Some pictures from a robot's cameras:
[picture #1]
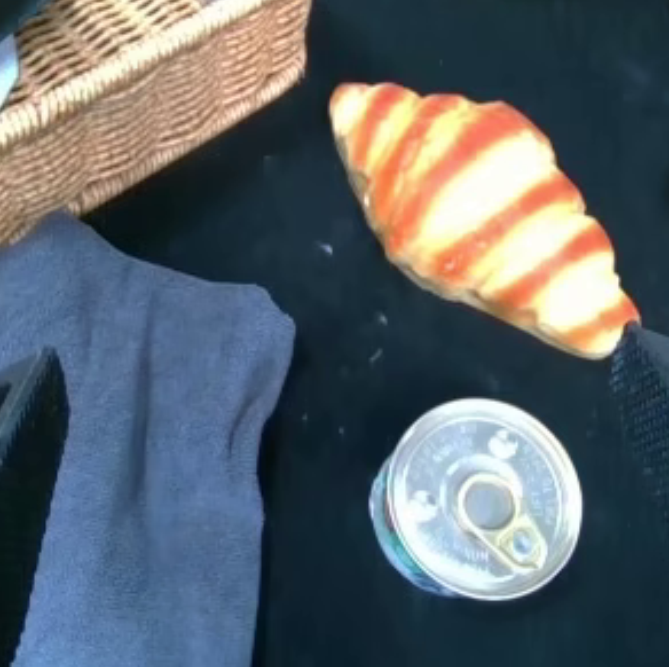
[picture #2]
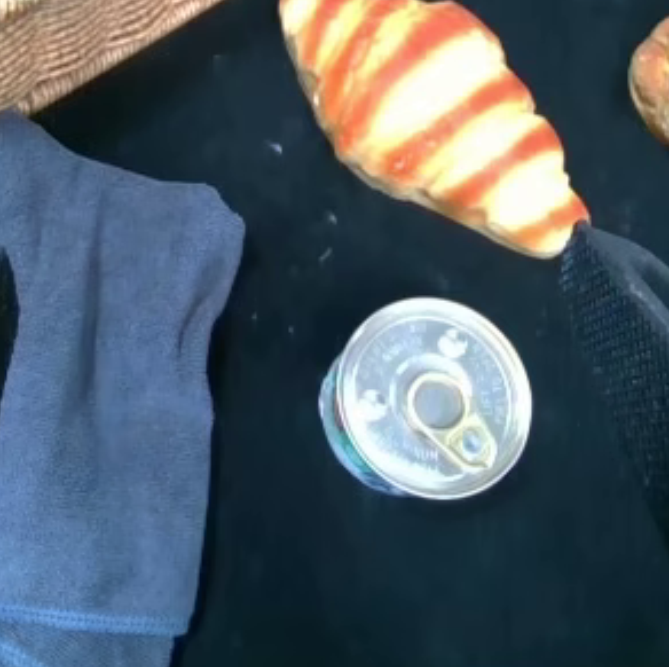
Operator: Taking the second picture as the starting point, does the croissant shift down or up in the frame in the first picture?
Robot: down
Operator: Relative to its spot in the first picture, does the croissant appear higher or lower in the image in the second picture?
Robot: higher
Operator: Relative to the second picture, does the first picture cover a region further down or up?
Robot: up
